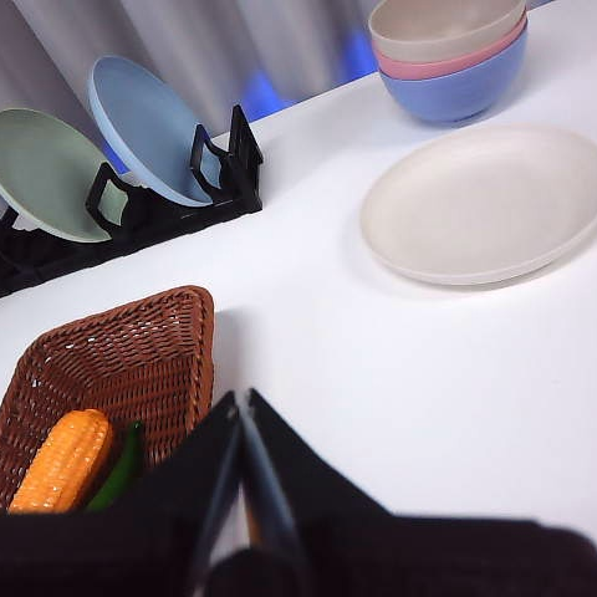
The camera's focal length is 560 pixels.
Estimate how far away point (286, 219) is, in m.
0.614
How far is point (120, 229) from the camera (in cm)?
67.8
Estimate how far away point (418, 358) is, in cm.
42.1
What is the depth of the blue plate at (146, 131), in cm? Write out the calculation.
Actual span ~ 19.1 cm
Edges: (96, 60), (210, 203)
Span in the image = sqrt((210 - 96)**2 + (203 - 60)**2) = 183 px
Depth = focal length * actual span / span in the image = 560 * 19.1 / 183 = 58.4 cm
